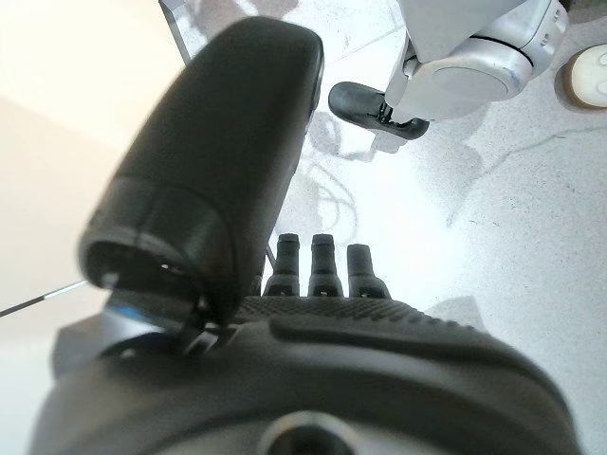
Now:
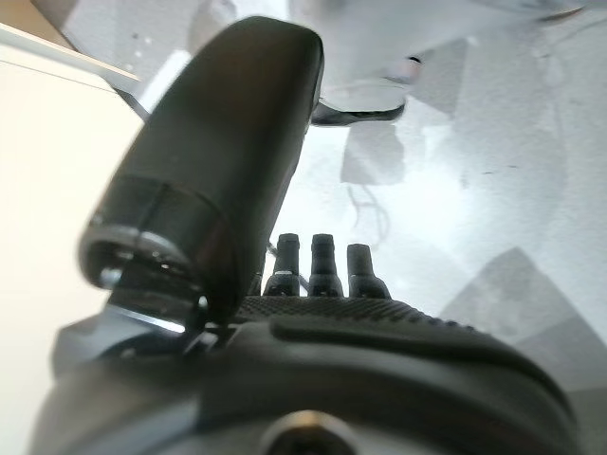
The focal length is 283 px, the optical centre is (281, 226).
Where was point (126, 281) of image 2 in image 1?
on the gripper
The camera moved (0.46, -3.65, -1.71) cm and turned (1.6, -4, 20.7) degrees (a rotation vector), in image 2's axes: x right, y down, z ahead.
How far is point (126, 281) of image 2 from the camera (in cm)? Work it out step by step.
Match in image 1: it moves with the camera, so can't triangulate
Estimated depth ~ 5.5 cm
